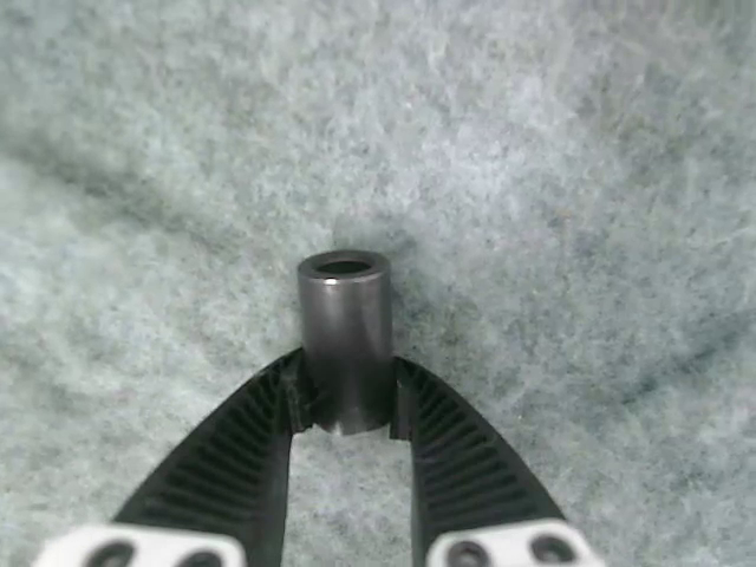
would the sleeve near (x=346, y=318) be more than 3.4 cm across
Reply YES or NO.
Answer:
NO
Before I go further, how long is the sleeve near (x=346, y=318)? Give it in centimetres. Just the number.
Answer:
3.9
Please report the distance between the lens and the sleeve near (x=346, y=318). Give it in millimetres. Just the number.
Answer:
102
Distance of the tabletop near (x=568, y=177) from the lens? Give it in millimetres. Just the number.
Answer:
115
